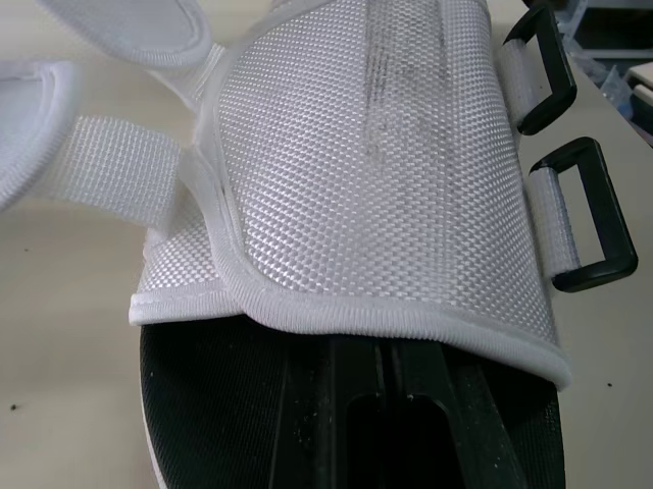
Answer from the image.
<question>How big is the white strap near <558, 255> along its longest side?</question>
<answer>1.1 inches</answer>
